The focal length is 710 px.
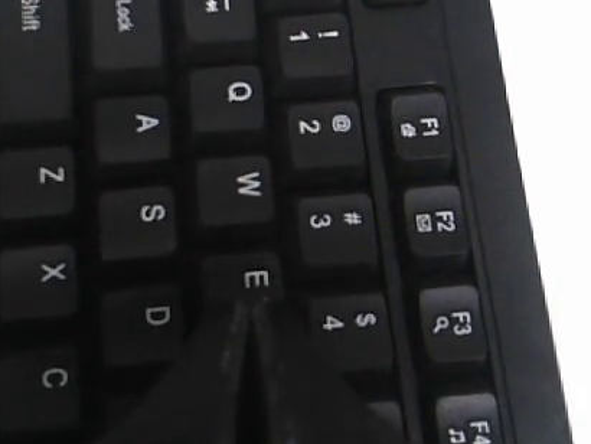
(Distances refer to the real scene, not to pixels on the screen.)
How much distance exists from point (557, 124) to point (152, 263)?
0.09 meters

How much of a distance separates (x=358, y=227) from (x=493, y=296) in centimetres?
2.8

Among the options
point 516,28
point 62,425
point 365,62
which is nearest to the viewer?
point 62,425

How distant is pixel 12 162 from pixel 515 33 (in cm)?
11.3

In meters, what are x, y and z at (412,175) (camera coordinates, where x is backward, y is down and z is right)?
(-0.138, -0.009, 0.022)

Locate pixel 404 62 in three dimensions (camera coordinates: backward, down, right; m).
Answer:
(-0.144, -0.032, 0.022)

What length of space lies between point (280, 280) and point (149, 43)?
0.174 feet

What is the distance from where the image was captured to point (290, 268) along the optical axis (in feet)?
0.43

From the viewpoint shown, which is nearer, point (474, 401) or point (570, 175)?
point (474, 401)

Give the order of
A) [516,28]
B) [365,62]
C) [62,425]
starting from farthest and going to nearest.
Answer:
[516,28] → [365,62] → [62,425]

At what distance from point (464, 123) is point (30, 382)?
95mm

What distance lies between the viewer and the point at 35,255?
127 millimetres

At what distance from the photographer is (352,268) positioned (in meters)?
0.13

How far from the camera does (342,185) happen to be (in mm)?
137

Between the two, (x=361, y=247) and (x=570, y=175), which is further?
(x=570, y=175)

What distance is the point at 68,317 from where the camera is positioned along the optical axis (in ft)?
0.41

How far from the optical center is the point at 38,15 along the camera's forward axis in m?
0.14

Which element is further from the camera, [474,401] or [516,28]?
[516,28]

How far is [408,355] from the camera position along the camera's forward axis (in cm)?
13.2

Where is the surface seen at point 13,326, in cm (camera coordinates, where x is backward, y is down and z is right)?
(-12.5, 1.9, -5.0)

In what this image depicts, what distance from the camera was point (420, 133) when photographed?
13.9 centimetres

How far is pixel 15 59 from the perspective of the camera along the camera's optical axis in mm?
134

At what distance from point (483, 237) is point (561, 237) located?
28 millimetres
